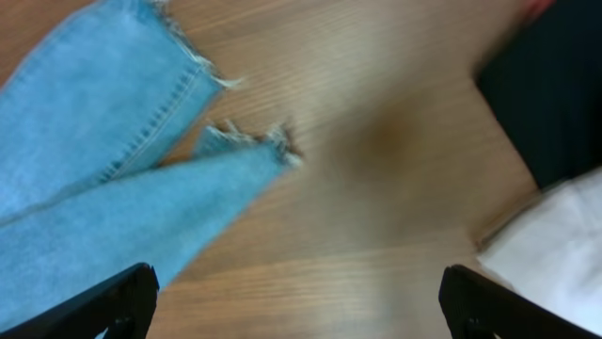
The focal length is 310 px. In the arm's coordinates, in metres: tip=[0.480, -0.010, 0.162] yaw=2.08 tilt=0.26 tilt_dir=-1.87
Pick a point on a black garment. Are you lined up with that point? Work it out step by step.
Black garment: pixel (540, 80)
Spot straight below the gripper: (336, 163)
Offset right in the picture ~ 0.135 m
Offset up in the picture ~ 0.067 m
Picture right, in the arm's axes = (cos(yaw), sin(yaw)) = (cos(2.08), sin(2.08)) = (-0.487, 0.873)
Picture up, in the arm's axes = (-sin(yaw), cos(yaw)) = (-0.873, -0.487)
Move = offset right * picture right + offset up * picture up = 0.135 * (-0.487, 0.873) + 0.067 * (-0.873, -0.487) = (-0.124, 0.085) m
Target = tip + move = (0.480, -0.010) + (-0.124, 0.085) = (0.356, 0.075) m
Length of the move = sqrt((-0.124)**2 + 0.085**2) = 0.150 m
Lined up (within 0.02 m)? 0.150 >= 0.02, so no
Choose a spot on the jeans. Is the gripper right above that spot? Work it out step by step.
Jeans: pixel (107, 92)
Spot straight below the gripper: (336, 163)
Offset right in the picture ~ -0.216 m
Offset up in the picture ~ 0.056 m
Picture right, in the arm's axes = (cos(yaw), sin(yaw)) = (cos(2.08), sin(2.08)) = (-0.487, 0.873)
Picture up, in the arm's axes = (-sin(yaw), cos(yaw)) = (-0.873, -0.487)
Move = offset right * picture right + offset up * picture up = -0.216 * (-0.487, 0.873) + 0.056 * (-0.873, -0.487) = (0.056, -0.216) m
Target = tip + move = (0.480, -0.010) + (0.056, -0.216) = (0.536, -0.226) m
Length of the move = sqrt(0.056**2 + (-0.216)**2) = 0.223 m
Lined up (within 0.02 m)? 0.223 >= 0.02, so no
